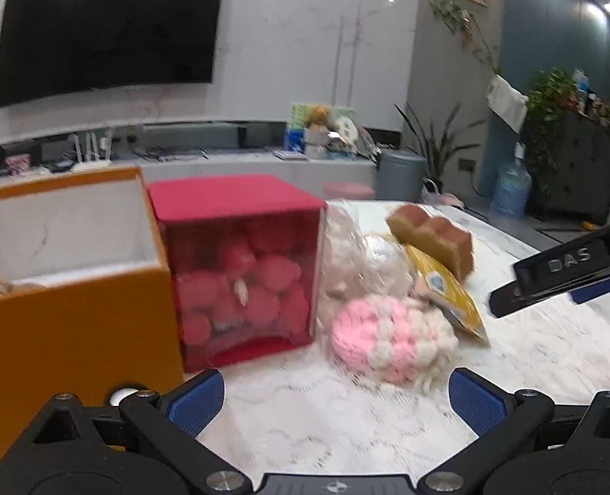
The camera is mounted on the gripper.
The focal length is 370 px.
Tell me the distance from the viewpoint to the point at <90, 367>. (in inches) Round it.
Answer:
6 in from the camera.
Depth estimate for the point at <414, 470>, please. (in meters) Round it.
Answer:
It's 0.18 m away.
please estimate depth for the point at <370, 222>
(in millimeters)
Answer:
Around 637 mm.
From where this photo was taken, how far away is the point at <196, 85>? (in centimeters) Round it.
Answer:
Looks like 176 cm.
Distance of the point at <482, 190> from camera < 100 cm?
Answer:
no
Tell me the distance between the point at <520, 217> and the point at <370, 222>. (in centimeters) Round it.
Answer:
About 252 cm, straight-line.
